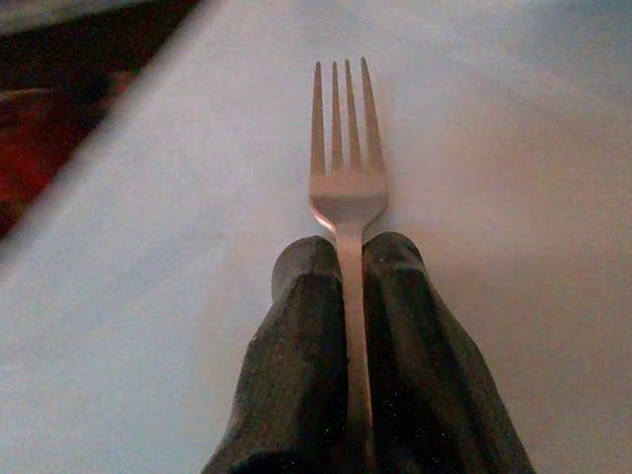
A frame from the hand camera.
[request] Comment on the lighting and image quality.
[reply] Dim, grainy and somewhat blurry
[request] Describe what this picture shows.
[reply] A metal fork with four tines lies between two dark gripper fingers above a pale surface, with a blurry dark and red area at the left edge.
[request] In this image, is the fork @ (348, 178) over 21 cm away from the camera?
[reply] No
